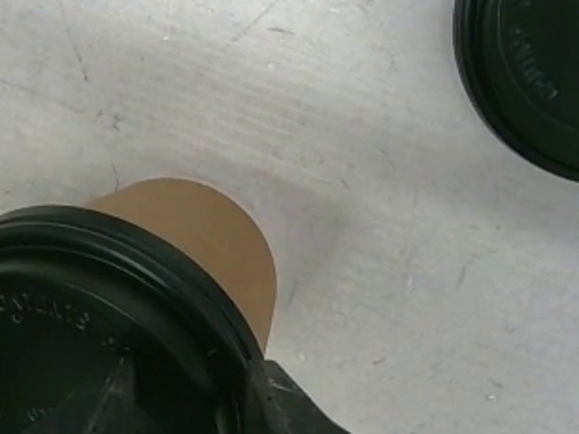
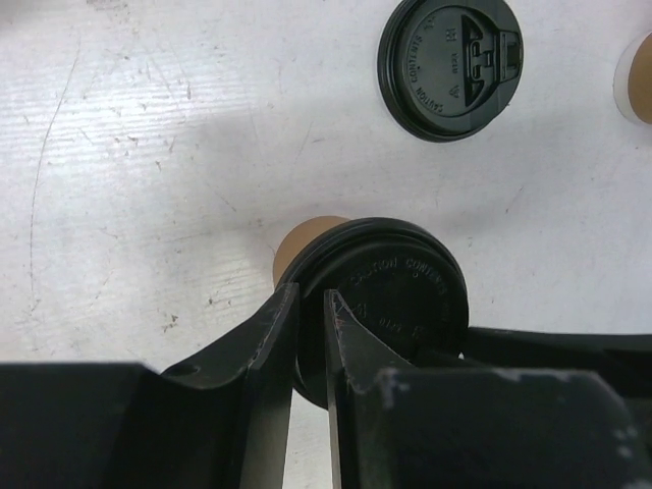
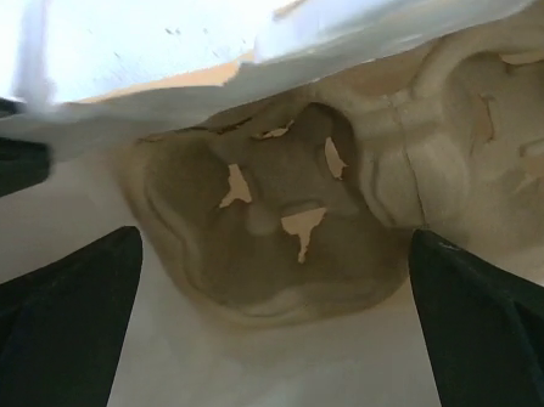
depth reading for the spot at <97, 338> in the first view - 14.2 cm
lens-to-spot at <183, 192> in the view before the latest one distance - 22.4 cm
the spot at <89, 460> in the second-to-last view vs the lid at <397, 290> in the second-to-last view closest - the spot at <89, 460> in the second-to-last view
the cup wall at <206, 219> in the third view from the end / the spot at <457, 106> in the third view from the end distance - 7.8 cm
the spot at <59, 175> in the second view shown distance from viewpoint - 20.6 cm
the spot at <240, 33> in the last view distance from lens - 33.1 cm
